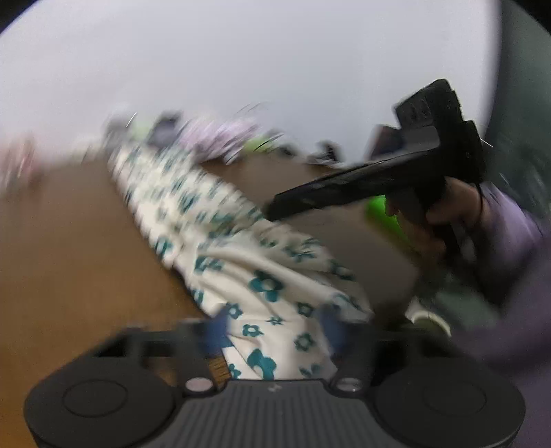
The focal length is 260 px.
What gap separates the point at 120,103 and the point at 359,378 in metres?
0.86

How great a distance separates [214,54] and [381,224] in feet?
2.45

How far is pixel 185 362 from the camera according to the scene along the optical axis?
68 mm

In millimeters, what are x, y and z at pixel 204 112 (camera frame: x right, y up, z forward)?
(-241, 455, 757)

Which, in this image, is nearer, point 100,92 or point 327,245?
point 327,245

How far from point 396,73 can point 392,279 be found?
1.28 meters

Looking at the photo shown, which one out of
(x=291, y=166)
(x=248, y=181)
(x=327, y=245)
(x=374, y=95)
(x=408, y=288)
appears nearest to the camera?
(x=408, y=288)

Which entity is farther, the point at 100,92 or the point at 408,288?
the point at 100,92

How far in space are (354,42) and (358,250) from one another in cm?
114.7

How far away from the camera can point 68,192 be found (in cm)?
37.5

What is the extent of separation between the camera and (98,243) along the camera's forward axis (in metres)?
0.27

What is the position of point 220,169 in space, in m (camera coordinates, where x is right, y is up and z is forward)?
(-0.128, 0.178, 0.563)

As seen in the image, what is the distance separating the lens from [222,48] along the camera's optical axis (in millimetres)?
654

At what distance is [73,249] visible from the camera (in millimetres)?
245

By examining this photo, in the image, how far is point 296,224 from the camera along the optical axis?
1.261 ft

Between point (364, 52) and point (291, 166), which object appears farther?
point (364, 52)

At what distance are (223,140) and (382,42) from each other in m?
1.18

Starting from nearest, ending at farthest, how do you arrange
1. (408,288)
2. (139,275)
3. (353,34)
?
(139,275) → (408,288) → (353,34)

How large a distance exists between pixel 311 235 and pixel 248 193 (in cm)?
15.9

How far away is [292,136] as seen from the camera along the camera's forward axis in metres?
1.00

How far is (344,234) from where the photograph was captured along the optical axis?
387 mm

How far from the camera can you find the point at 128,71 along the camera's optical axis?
536mm

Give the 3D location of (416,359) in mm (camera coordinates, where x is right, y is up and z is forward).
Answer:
(44, -35, 65)
